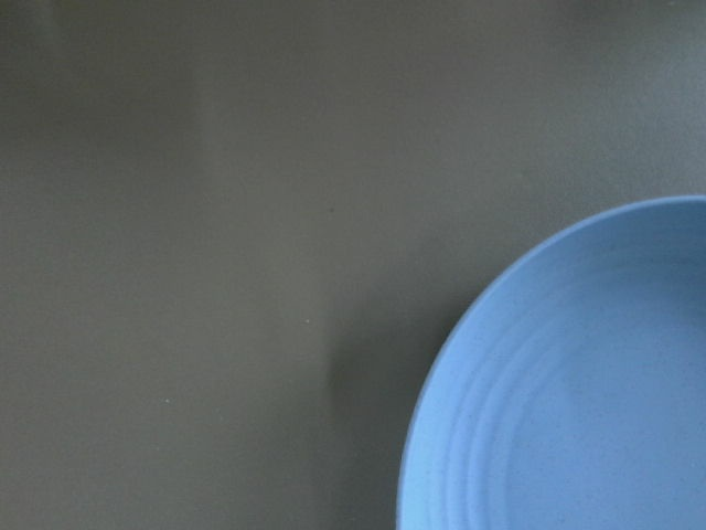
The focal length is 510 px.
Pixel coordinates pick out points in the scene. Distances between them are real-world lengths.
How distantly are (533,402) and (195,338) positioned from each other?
0.136 m

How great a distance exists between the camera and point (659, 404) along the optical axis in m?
0.203

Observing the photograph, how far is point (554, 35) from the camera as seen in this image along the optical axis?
22.6 centimetres

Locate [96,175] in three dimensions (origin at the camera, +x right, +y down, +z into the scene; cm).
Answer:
(-10.6, -3.9, 21.2)

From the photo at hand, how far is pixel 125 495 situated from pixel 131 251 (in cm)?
9.5

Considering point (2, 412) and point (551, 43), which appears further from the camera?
point (551, 43)

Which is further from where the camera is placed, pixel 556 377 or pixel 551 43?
pixel 551 43

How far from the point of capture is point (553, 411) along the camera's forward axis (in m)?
0.201

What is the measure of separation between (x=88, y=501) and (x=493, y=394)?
0.527 feet

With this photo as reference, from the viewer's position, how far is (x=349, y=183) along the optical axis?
0.705ft

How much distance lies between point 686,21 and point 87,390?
11.85 inches

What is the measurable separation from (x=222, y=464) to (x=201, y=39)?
0.581 ft

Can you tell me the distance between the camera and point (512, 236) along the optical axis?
0.214 meters

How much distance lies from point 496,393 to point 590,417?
0.039 meters

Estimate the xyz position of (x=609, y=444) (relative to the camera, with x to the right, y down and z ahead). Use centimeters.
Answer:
(10.0, 6.9, 20.0)

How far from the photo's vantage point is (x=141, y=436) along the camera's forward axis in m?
0.199

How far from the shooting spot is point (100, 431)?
199mm

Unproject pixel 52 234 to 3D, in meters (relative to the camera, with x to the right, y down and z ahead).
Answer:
(-0.123, -0.014, 0.209)

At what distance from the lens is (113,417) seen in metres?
0.200

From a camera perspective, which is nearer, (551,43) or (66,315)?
(66,315)

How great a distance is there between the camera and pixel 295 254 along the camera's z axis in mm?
210
